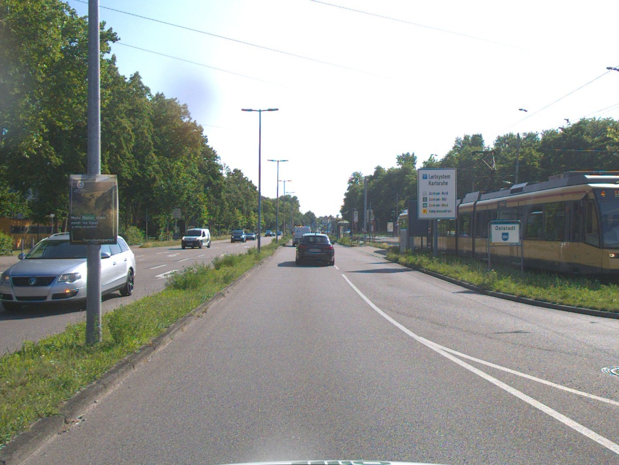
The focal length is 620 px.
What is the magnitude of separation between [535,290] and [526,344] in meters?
7.57

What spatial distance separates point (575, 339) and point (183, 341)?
574 centimetres

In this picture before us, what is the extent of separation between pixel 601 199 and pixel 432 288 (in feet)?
20.3

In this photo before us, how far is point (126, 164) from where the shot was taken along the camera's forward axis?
189ft

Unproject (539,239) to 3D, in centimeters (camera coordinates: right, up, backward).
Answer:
(839, -25, -2278)

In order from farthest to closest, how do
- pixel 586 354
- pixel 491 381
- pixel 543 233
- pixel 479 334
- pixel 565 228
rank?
pixel 543 233
pixel 565 228
pixel 479 334
pixel 586 354
pixel 491 381

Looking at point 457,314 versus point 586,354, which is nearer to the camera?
point 586,354

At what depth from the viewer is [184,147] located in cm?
7029

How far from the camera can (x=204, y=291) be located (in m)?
14.5

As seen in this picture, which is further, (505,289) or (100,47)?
(505,289)

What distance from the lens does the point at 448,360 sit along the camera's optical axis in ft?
24.8

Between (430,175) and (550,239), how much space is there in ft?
32.8

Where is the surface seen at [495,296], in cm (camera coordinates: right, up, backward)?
(474, -155, -1597)

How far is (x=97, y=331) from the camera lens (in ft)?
25.5

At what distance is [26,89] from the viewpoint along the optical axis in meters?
30.4

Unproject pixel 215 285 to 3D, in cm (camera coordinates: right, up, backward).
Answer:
(-245, -130, -1626)

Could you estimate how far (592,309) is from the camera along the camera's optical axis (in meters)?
13.0

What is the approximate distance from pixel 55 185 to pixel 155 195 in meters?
26.1

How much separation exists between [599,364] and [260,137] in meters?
33.3

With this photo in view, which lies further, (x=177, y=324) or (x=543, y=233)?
(x=543, y=233)

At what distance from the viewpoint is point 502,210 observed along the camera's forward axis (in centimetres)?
3106

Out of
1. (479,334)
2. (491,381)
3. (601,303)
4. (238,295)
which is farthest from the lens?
(238,295)

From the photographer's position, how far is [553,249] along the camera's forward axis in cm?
2157
